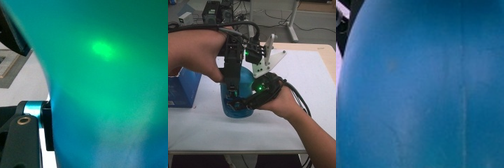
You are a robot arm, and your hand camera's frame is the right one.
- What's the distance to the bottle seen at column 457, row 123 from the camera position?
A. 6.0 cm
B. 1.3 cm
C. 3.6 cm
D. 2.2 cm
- A
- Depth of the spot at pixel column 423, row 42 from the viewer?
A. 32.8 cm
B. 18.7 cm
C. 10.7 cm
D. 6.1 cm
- D
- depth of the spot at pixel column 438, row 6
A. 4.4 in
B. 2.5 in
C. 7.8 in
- B
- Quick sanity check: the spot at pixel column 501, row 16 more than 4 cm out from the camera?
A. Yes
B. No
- A
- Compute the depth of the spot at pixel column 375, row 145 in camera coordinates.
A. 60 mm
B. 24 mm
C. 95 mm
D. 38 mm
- A
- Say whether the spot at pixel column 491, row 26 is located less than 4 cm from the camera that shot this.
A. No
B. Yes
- A
